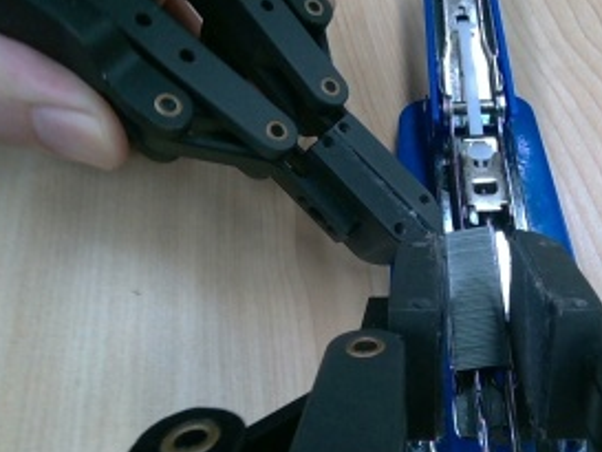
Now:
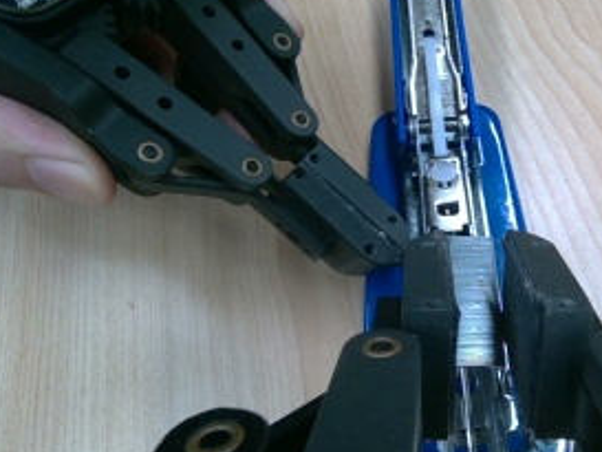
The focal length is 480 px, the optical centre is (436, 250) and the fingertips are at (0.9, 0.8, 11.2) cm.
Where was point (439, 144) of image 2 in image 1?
[475, 124]
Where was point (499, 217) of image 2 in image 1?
[534, 207]
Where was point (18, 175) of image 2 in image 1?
[22, 127]
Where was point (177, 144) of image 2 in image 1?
[198, 101]
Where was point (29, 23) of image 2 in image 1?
out of view
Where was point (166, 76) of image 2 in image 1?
[191, 30]
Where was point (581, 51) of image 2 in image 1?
out of view
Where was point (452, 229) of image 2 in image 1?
[489, 209]
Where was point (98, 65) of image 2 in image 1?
[118, 8]
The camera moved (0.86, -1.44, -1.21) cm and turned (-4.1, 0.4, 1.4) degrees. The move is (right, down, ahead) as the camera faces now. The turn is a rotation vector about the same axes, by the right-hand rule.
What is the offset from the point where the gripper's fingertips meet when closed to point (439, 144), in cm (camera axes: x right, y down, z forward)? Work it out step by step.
In image 1: (475, 124)
Lens distortion: small
Corrected for the turn = (475, 124) rotated by (4.1, -0.4, -1.4) degrees = (469, 86)
Shift in y = 86 - 144 = -58 px
Pixels from centre = 86 - 250 = -164 px
Depth = (focal length × move down - pixels from centre × move ahead) / shift = (480 × (-1.44) - (-164) × (-1.21)) / (-58) = (-691.2 - 198.44) / (-58) = -889.64 / (-58) = 15.3 cm
Right of the camera = (x - centre x) × depth / focal length = (439 - 436) × 15.3 / 480 = 0.1 cm
Down from the camera = (y - centre y) × depth / focal length = (144 - 250) × 15.3 / 480 = -3.4 cm
Offset = (right, down, depth) - fingertips = (0.1, -3.4, 15.3) - (0.9, 0.8, 11.2) = (-0.8, -4.2, 4.1) cm
Between the fingers? no
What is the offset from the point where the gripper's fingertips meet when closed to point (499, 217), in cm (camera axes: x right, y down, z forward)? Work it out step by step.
In image 1: (534, 207)
Lens distortion: small
Corrected for the turn = (534, 207) rotated by (4.1, -0.4, -1.4) degrees = (530, 170)
Shift in y = 170 - 217 = -47 px
Pixels from centre = 170 - 250 = -80 px
Depth = (focal length × move down - pixels from centre × move ahead) / shift = (480 × (-1.44) - (-80) × (-1.21)) / (-47) = (-691.2 - 96.8) / (-47) = -788 / (-47) = 16.8 cm
Right of the camera = (x - centre x) × depth / focal length = (499 - 436) × 16.8 / 480 = 2.2 cm
Down from the camera = (y - centre y) × depth / focal length = (217 - 250) × 16.8 / 480 = -1.2 cm
Offset = (right, down, depth) - fingertips = (2.2, -1.2, 16.8) - (0.9, 0.8, 11.2) = (1.3, -2.0, 5.6) cm
Between the fingers? no
